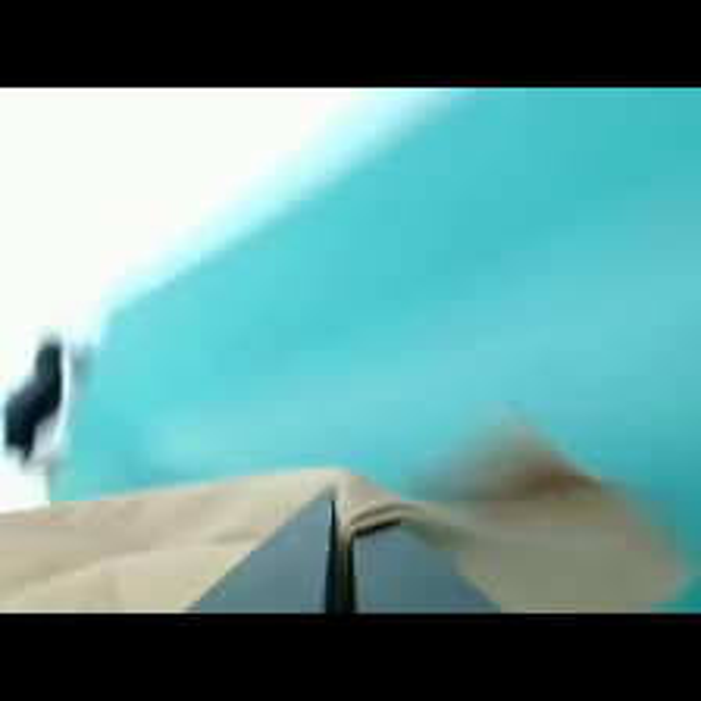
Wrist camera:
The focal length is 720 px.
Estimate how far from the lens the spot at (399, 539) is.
Depth: 15.5 centimetres.

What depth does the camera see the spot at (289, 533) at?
The spot at (289, 533) sits about 16.5 centimetres away.

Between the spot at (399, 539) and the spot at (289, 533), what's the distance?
That's roughly 2.6 centimetres.

